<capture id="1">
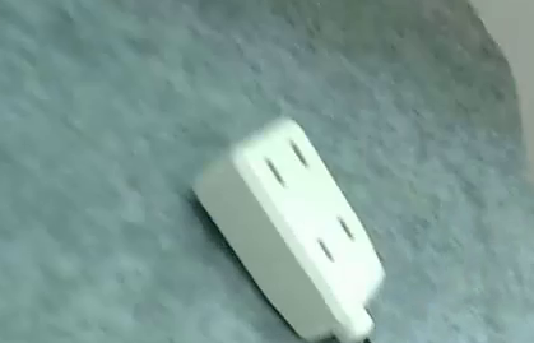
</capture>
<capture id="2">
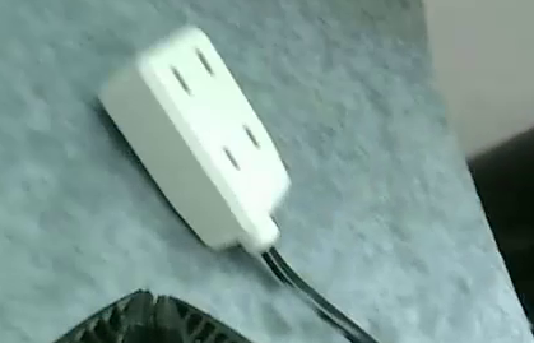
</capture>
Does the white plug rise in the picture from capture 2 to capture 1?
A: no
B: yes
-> A
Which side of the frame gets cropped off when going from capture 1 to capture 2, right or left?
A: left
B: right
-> A
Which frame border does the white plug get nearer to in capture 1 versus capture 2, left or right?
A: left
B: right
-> B
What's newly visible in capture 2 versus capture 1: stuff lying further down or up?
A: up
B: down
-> B
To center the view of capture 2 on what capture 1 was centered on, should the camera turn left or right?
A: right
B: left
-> B
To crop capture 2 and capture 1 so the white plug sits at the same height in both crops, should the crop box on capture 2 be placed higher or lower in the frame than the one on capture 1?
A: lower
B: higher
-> B
